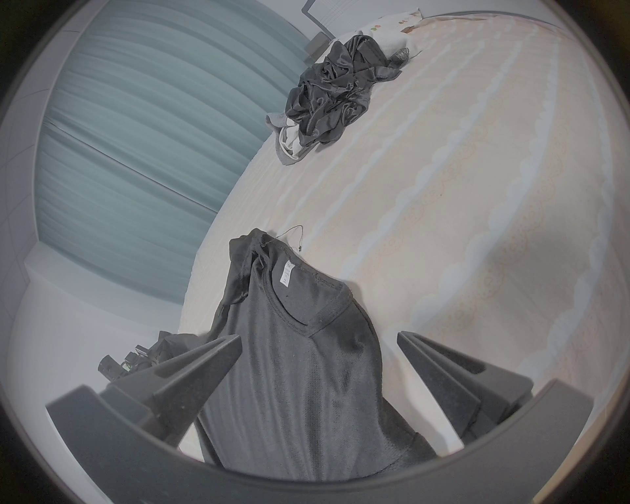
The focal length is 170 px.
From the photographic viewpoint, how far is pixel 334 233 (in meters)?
0.193

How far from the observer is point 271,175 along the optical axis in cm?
47.4

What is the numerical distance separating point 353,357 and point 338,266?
3.36 inches

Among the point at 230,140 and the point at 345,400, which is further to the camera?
the point at 230,140

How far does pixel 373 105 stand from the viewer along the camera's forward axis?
0.792ft

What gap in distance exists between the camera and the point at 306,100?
260 mm

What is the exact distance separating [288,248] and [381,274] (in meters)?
0.141

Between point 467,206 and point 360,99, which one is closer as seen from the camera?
point 467,206

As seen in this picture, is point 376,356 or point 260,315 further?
point 260,315

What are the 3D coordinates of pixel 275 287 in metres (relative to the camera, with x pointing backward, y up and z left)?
(-0.228, -0.049, 0.054)

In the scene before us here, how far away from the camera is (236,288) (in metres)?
0.283

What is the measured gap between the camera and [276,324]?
198mm

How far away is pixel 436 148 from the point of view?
13.1 centimetres

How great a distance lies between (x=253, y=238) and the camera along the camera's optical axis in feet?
0.886

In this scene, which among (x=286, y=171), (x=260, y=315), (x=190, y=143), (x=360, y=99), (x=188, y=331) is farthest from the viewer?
(x=190, y=143)

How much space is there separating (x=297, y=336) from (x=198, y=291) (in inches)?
27.78

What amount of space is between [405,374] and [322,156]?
0.334 metres

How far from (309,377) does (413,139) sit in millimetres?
269

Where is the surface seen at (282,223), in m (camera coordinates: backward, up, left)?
(-0.293, 0.050, 0.056)

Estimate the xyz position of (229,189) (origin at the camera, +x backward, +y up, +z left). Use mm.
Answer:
(-1405, 575, 776)

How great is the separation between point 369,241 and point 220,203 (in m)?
1.667

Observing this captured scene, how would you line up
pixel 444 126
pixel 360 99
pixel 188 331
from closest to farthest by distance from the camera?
pixel 444 126 < pixel 360 99 < pixel 188 331

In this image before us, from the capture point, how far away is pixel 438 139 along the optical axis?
0.131m
